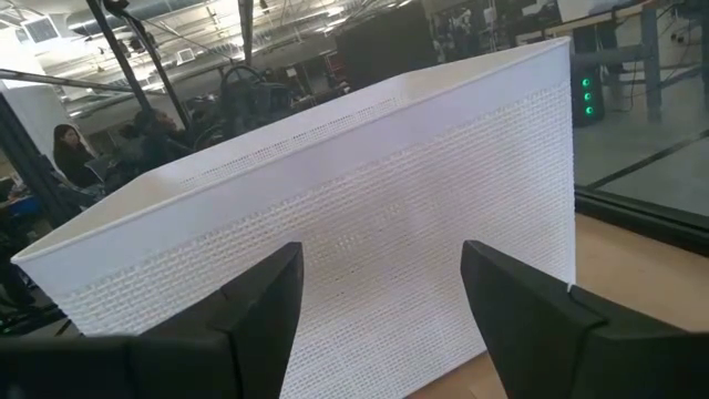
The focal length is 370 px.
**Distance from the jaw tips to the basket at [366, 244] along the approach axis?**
Approximately 10.2 centimeters

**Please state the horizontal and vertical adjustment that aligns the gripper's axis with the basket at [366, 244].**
Left: 0.5 centimeters, down: 4.7 centimeters

